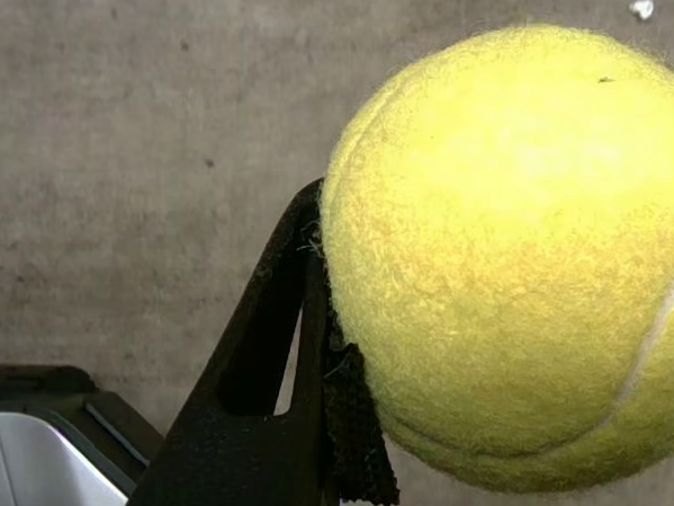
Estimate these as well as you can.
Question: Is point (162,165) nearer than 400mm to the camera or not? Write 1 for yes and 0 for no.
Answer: 0

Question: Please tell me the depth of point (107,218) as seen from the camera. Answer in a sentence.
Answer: Its depth is about 636mm.

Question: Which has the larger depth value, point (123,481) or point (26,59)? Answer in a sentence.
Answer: Point (26,59) is more distant.

